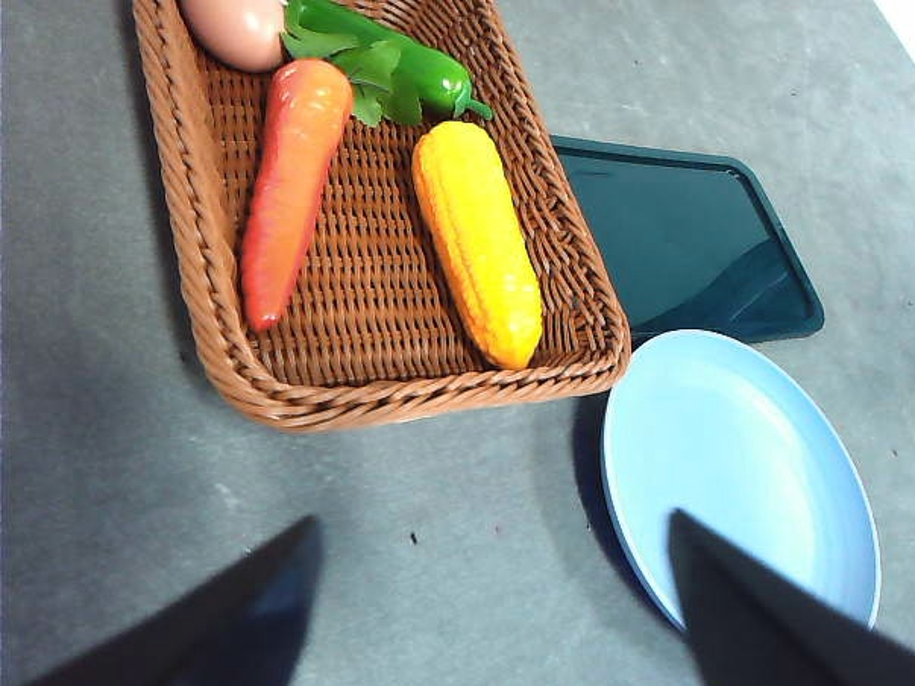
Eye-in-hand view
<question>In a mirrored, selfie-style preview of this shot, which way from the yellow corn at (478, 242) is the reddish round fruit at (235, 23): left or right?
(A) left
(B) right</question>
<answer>(B)</answer>
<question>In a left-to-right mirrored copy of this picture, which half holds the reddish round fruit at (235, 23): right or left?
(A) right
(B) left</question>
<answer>(A)</answer>
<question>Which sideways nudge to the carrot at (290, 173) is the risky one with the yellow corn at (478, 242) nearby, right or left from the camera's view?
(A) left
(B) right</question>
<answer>(B)</answer>
